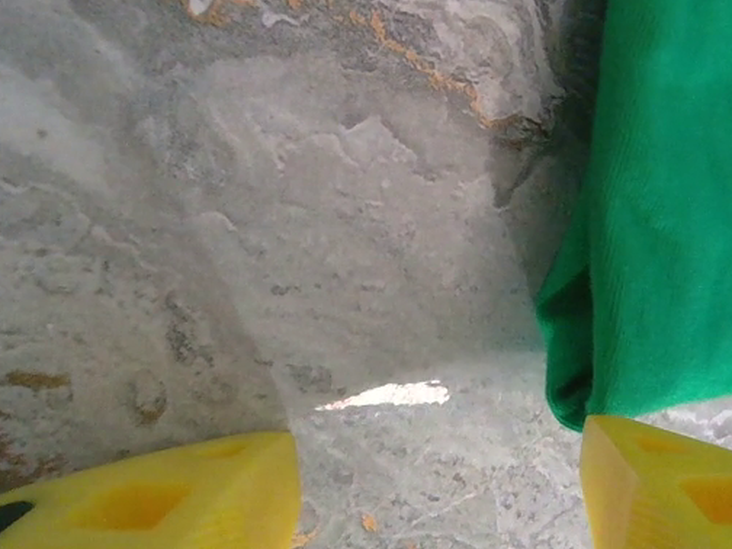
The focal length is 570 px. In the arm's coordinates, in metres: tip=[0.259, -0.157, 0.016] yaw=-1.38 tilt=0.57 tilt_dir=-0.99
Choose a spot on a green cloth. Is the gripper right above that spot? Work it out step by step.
Green cloth: at (718, 269)
Where the gripper would land: (408, 420)
Error right in the picture ≈ 0.056 m
Error up in the picture ≈ 0.024 m
Picture right, in the arm's axes = (cos(yaw), sin(yaw)) = (cos(-1.38), sin(-1.38)) = (0.190, -0.982)
Picture up, in the arm's axes = (-sin(yaw), cos(yaw)) = (0.982, 0.190)
Move = error right · picture right + error up · picture up = 0.056 · (0.190, -0.982) + 0.024 · (0.982, 0.190) = (0.034, -0.050) m
Goal = tip + move = (0.259, -0.157) + (0.034, -0.050) = (0.293, -0.207) m
Distance to move = √(0.034² + (-0.050)²) = 0.060 m
Lined up (within 0.02 m)? 0.060 ≥ 0.02, so no
